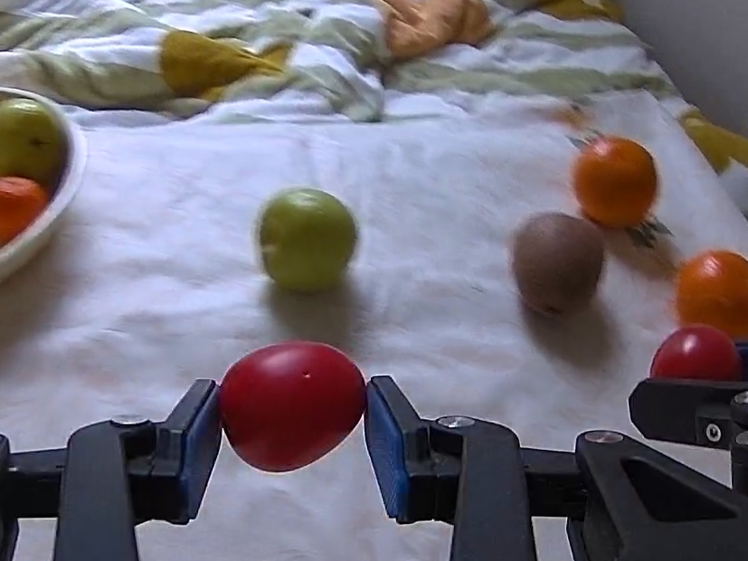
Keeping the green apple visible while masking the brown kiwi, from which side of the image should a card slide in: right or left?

Right

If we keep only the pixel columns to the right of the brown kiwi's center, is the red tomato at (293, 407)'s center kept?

No

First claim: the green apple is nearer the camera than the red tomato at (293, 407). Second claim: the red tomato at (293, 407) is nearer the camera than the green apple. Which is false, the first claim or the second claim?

The first claim

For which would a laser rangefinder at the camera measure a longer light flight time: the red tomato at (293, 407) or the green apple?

The green apple

